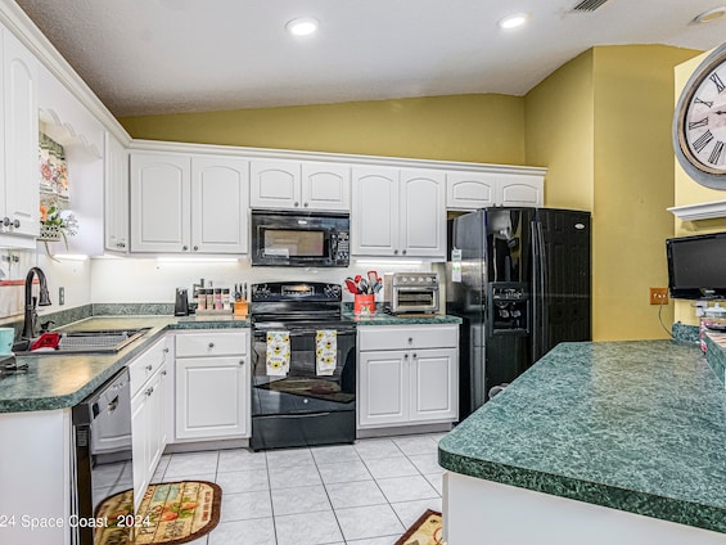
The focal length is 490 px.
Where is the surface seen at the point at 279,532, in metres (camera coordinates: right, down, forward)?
(-0.39, 1.22, 2.31)

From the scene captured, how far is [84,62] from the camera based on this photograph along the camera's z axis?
108 inches

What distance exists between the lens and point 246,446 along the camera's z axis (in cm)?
340

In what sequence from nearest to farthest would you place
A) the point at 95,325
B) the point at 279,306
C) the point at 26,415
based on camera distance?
the point at 26,415, the point at 95,325, the point at 279,306

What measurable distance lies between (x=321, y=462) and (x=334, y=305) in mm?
1253

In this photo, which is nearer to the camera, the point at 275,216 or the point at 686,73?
the point at 686,73

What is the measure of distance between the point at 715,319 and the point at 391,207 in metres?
2.35

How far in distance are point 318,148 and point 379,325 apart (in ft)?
5.28

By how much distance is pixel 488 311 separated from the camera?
11.4ft

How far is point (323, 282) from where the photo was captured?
4008mm

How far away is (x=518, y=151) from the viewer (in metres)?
4.57

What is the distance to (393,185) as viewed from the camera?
3.91 meters

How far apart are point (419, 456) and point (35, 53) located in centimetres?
295

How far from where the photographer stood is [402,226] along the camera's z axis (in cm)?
393

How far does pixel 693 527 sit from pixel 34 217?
2373 mm

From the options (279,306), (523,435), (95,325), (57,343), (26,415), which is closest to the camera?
(523,435)

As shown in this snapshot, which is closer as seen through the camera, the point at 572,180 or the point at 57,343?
the point at 57,343

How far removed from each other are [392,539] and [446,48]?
2962mm

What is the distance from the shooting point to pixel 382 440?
3.53m

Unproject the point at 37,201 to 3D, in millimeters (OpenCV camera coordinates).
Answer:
(-1360, -299, 2099)

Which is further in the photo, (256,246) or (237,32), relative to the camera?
(256,246)

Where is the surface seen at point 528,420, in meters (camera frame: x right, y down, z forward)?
(0.40, 0.36, 1.17)

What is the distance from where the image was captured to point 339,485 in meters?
2.80
